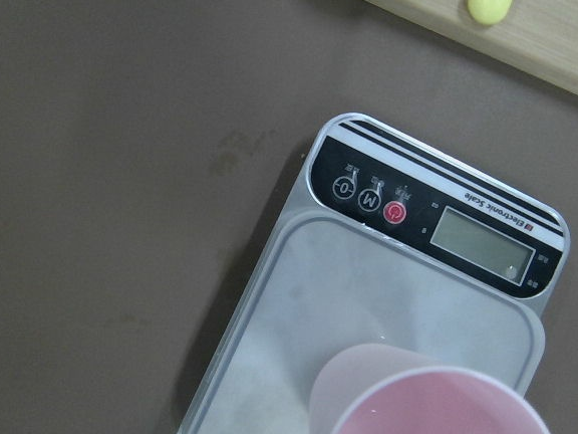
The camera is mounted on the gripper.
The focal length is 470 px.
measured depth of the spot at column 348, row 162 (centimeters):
24
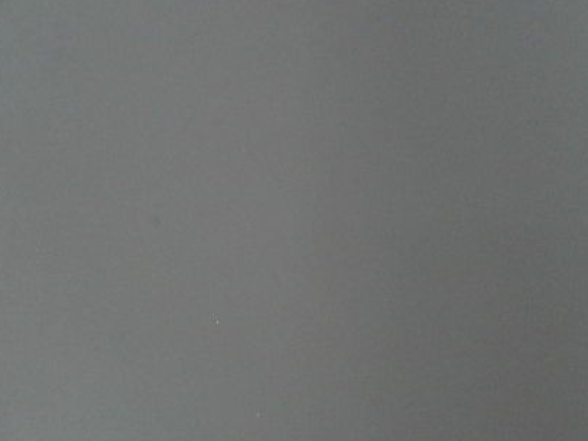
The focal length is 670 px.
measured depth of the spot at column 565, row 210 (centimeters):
41
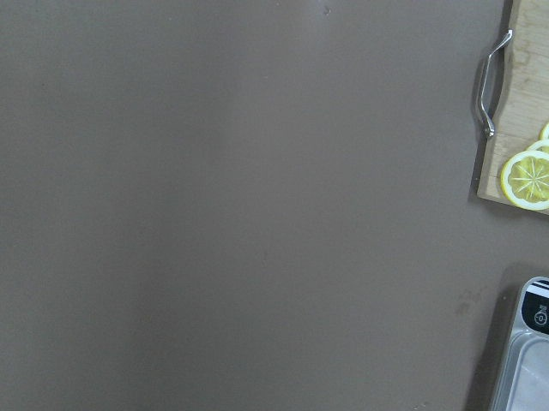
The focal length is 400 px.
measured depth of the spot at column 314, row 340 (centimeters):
39
